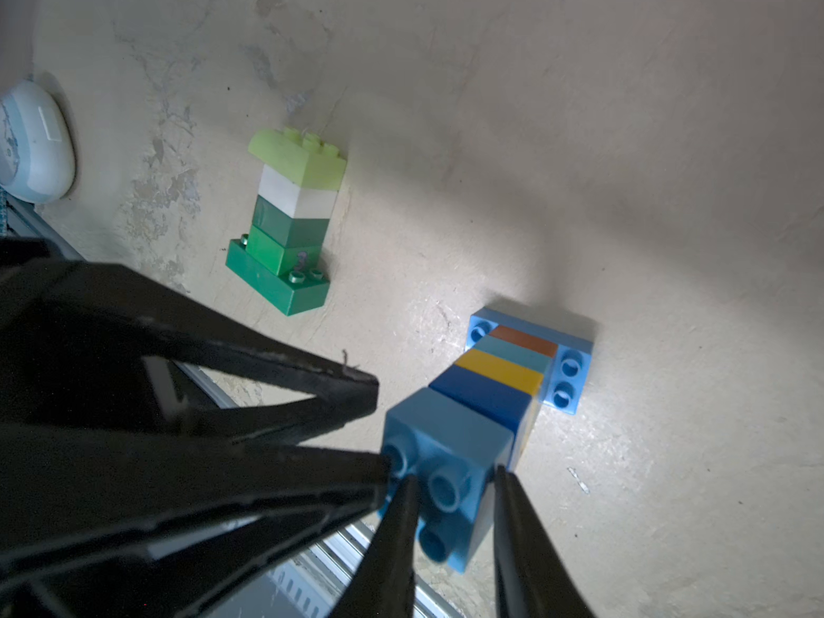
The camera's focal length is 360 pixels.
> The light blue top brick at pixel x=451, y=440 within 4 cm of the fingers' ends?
Yes
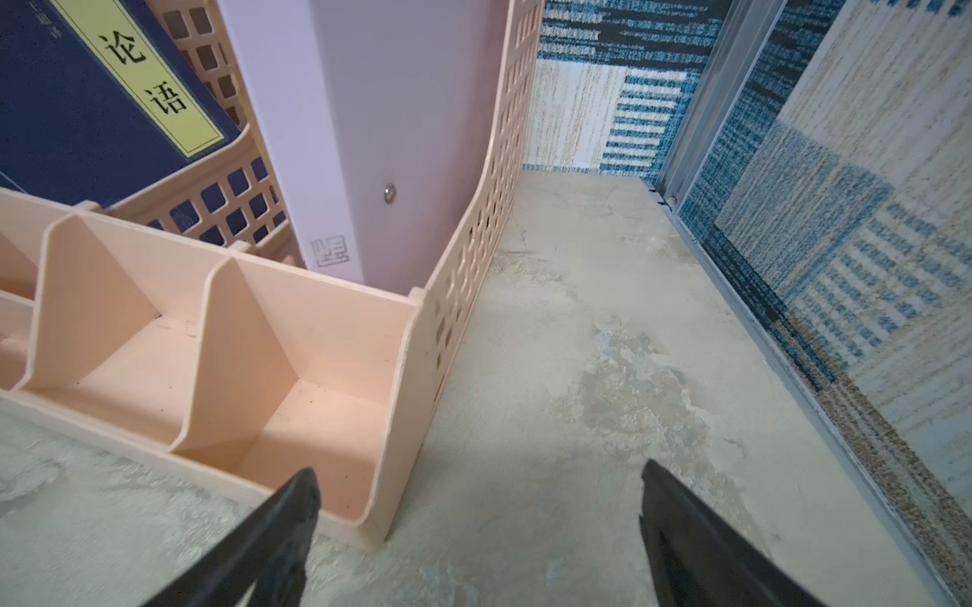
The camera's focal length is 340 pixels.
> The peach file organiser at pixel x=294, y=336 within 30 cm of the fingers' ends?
Yes
